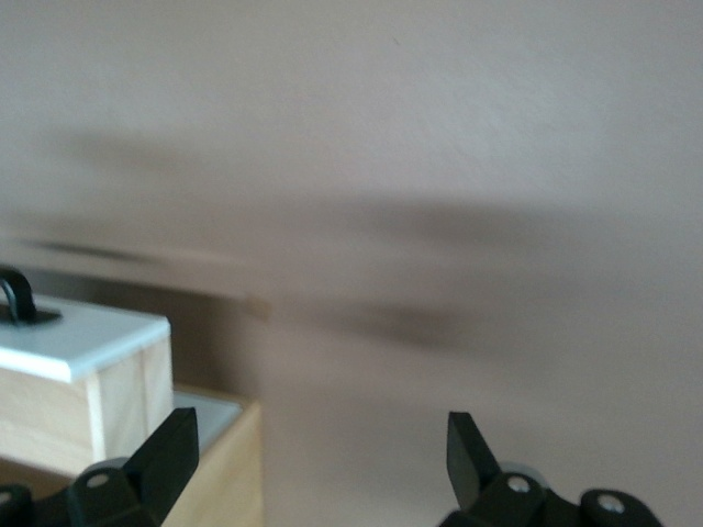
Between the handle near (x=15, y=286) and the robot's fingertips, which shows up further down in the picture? the robot's fingertips
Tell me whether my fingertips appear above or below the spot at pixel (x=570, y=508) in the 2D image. above
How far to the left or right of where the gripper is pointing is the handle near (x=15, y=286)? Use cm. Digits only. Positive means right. -22.1
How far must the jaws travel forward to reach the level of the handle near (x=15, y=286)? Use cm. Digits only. 13.3
